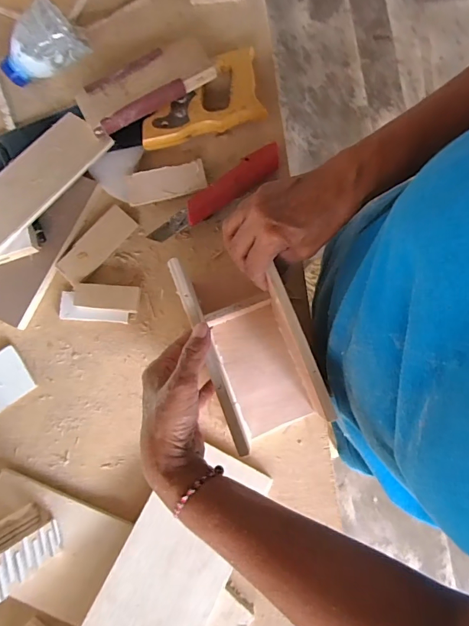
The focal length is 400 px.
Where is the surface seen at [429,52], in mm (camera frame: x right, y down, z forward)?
(641, -854, 1304)

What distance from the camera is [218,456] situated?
39.6cm

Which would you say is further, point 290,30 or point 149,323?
point 290,30

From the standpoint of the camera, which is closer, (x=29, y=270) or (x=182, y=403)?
(x=182, y=403)

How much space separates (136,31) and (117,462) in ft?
1.631

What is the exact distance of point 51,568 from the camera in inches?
15.17

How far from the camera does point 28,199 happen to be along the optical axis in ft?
1.404

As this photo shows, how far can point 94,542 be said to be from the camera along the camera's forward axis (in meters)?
0.391

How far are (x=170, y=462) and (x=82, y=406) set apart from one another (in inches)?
6.86

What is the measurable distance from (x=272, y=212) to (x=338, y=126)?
1.184m

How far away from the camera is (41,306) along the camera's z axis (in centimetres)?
43.8

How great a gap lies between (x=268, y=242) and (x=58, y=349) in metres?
0.261

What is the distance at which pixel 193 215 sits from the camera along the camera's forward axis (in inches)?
16.65

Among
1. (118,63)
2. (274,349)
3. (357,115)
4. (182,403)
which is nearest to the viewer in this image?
(182,403)

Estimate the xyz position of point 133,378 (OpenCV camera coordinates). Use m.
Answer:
(-0.105, 0.069, 0.425)

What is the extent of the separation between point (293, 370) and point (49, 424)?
0.838 feet

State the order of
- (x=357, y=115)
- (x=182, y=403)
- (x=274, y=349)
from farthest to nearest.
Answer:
(x=357, y=115) > (x=274, y=349) > (x=182, y=403)

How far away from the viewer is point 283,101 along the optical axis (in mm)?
1299

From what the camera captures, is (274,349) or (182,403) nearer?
(182,403)

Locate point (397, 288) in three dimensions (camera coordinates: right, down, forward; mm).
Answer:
(100, -15, 245)

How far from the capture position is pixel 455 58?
1267 millimetres

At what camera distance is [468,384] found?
0.619 ft

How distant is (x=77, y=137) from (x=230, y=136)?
0.171m
